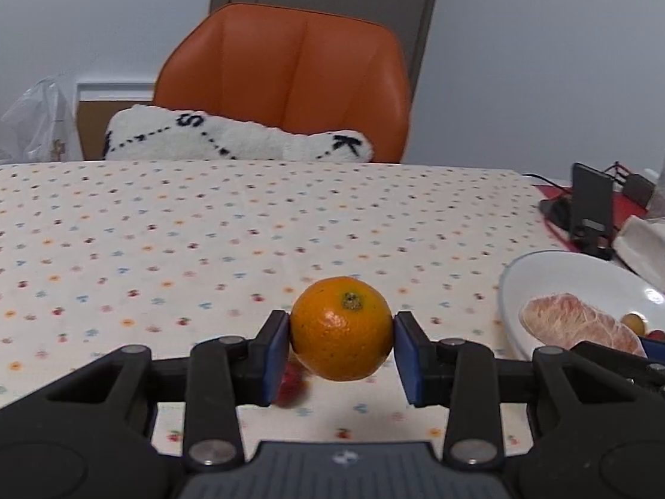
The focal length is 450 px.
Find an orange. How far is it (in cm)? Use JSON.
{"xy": [341, 328], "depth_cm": 14.1}
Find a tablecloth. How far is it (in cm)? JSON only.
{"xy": [169, 235], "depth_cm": 34.7}
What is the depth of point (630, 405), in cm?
6.3
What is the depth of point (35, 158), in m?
1.220
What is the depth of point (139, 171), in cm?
43.6
